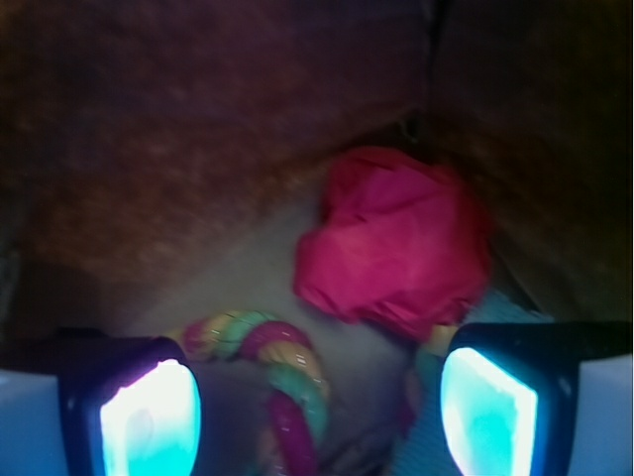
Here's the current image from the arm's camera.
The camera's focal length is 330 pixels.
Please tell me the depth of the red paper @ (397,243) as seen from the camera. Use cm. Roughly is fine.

It's 8 centimeters away.

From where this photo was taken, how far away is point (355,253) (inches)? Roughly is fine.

It's roughly 3 inches from the lens.

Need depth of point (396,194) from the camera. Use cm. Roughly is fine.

9 centimeters.

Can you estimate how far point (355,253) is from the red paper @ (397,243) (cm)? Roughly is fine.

Roughly 1 centimeter.

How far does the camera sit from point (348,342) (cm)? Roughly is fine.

Estimated at 12 centimeters.

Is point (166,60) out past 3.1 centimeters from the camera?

yep

